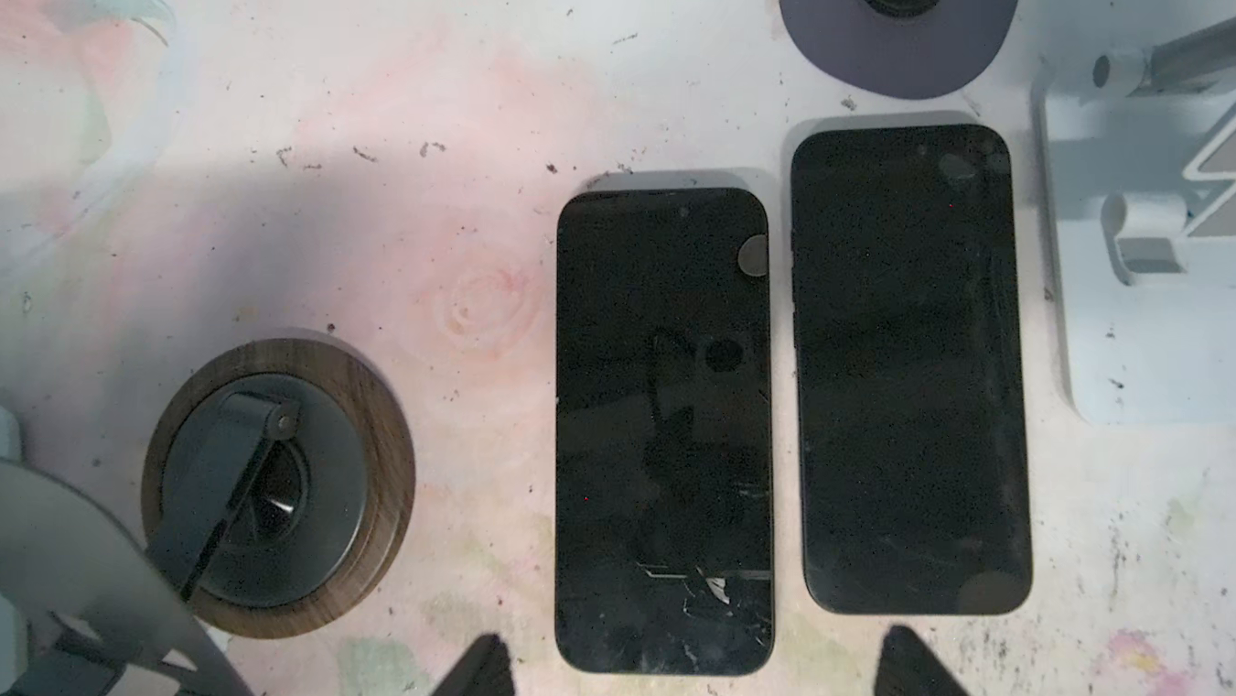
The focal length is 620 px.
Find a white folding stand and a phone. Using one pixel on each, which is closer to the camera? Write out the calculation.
White folding stand: at (1216, 140), depth: about 13.9 cm
Phone: at (661, 255), depth: about 21.3 cm
Comparison: 13.9 < 21.3
Answer: white folding stand
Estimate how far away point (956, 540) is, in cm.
19.7
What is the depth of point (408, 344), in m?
0.221
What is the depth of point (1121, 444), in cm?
20.4
